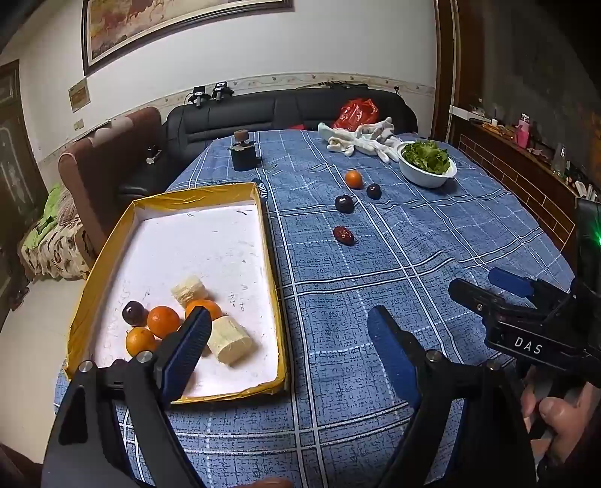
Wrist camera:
Tell which is farther away: point [162, 104] or point [331, 51].
Point [162, 104]

What depth does the camera see point [225, 284] at?
About 26 cm

From where the camera sits, does point [136, 376] lie nearer than point [383, 354]?
Yes

Compute the depth of point [150, 89] in camera coordinates.
About 132 cm

